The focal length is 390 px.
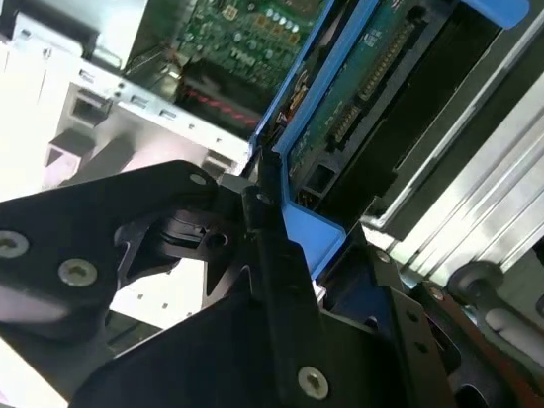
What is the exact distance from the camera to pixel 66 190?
83mm

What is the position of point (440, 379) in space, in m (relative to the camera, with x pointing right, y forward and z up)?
(0.034, 0.077, -0.035)

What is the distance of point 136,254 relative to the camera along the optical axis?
9.7 centimetres

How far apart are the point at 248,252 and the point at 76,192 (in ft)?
0.13

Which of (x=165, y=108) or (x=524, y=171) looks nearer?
(x=165, y=108)

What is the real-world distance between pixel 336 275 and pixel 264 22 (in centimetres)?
33.8

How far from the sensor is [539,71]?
10.53 inches

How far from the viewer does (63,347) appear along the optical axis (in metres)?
0.06

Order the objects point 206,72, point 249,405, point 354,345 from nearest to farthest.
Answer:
point 249,405 < point 354,345 < point 206,72

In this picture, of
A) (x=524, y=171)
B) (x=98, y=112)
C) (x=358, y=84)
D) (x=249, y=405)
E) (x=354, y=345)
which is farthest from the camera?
(x=524, y=171)

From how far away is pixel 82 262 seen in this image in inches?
2.71

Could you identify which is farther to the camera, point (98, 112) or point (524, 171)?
point (524, 171)

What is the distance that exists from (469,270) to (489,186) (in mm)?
134

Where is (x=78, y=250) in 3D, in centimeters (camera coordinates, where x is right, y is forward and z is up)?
(-3.5, 7.1, -0.8)

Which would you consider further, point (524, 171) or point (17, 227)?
point (524, 171)

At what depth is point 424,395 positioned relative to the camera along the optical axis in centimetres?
7.1

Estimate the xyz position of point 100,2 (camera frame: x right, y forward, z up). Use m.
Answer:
(-0.115, 0.265, 0.135)

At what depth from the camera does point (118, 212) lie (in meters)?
0.08

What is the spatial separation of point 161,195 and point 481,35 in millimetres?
93

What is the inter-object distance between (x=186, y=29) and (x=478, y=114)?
28.8 cm

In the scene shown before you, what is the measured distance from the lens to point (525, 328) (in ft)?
1.61

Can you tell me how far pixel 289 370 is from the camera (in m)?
0.06

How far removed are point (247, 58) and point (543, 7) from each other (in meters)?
0.26
